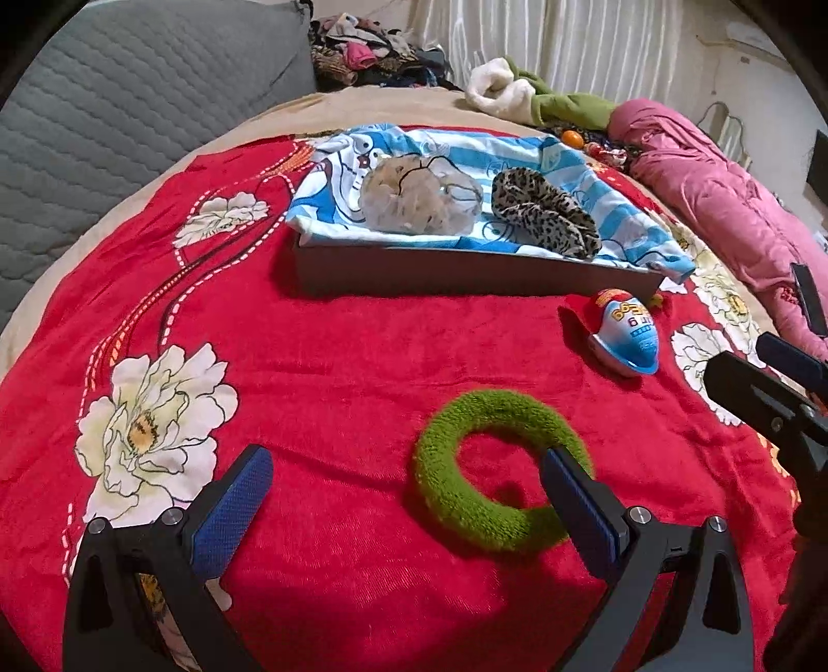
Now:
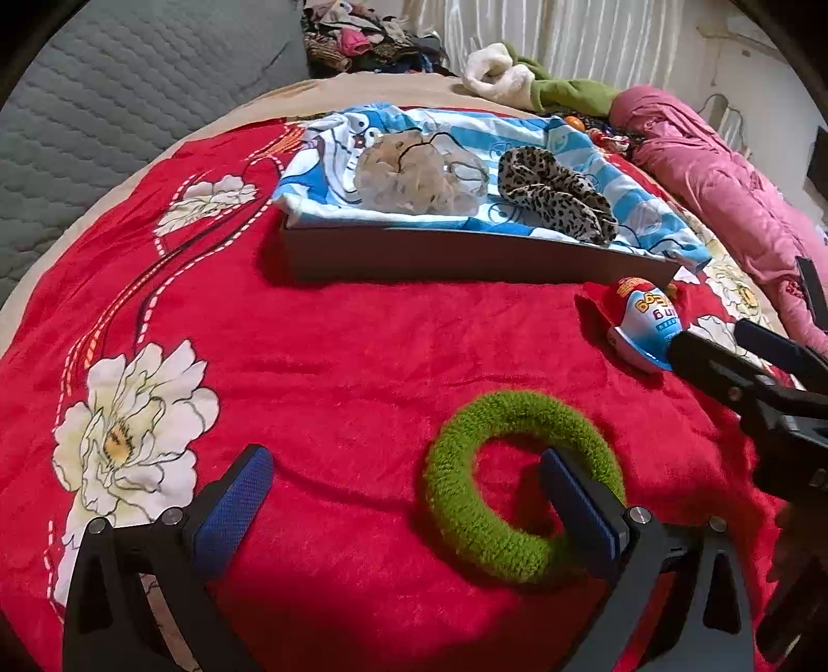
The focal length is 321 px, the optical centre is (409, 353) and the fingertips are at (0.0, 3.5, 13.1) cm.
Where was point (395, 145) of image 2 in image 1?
[395, 169]
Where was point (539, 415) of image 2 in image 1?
[514, 409]
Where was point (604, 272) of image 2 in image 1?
[587, 284]
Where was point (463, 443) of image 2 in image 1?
[447, 430]
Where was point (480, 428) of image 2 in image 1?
[463, 419]
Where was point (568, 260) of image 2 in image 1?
[553, 274]
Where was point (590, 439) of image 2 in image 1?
[562, 430]
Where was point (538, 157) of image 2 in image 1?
[528, 177]
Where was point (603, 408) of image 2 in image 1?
[578, 407]
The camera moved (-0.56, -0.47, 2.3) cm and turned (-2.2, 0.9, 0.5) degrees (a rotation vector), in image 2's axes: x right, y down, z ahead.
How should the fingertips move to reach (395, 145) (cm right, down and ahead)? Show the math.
In image 1: (395, 169)
Lens distortion: too large to triangulate
Depth ≈ 19.7 cm
Right of the camera ≈ -1.0 cm
Down from the camera ≈ -15.2 cm
Offset = (right, down, depth) − fingertips = (-1.0, -15.2, 19.7) − (0.0, 3.5, 13.1) = (-1.0, -18.7, 6.6) cm
Would closing now pinch that exact spot? no
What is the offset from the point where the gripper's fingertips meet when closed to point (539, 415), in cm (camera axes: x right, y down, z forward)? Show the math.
In image 1: (514, 409)
Lens distortion: too large to triangulate
Depth ≈ 12.0 cm
Right of the camera ≈ 5.3 cm
Down from the camera ≈ 2.5 cm
Offset = (right, down, depth) − fingertips = (5.3, 2.5, 12.0) − (0.0, 3.5, 13.1) = (5.3, -1.0, -1.1) cm
Would closing now pinch that exact spot? no
